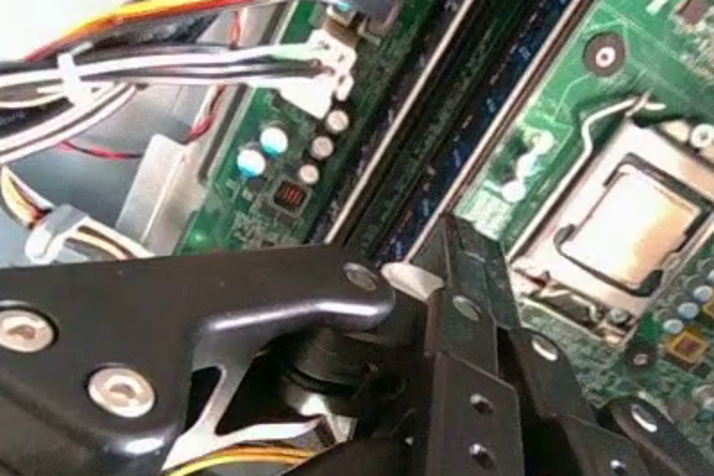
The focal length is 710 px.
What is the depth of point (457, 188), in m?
0.191
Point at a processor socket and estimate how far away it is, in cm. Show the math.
Location: (643, 204)
Opposite edges: (551, 307), (688, 150)
Span in pixels = √((688 − 551)² + (307 − 150)²) = 208 px
Actual span ≈ 6.4 cm
Distance from the camera = focal length × actual span / span in pixels = 710 × 6.4 / 208 = 21.8 cm
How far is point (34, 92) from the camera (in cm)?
14.4
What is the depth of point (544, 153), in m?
0.212
